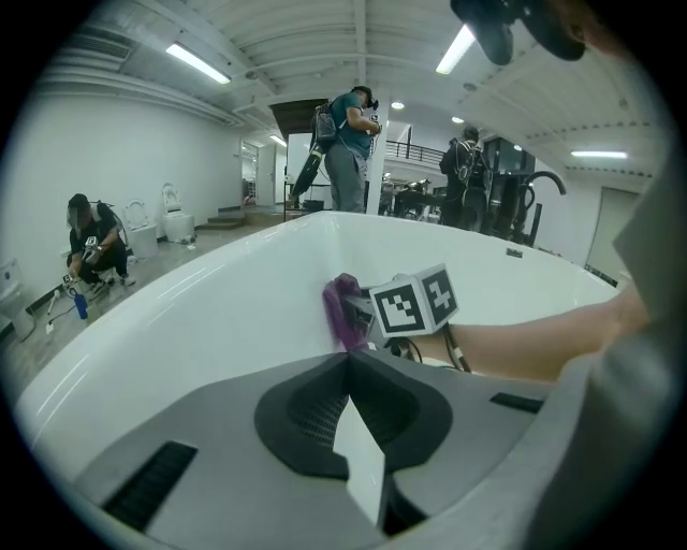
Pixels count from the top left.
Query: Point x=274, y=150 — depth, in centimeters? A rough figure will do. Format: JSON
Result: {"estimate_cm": 368}
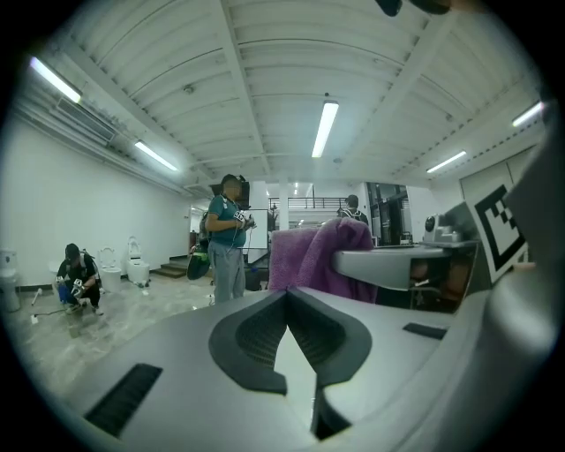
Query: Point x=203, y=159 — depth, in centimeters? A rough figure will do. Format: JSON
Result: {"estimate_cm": 251}
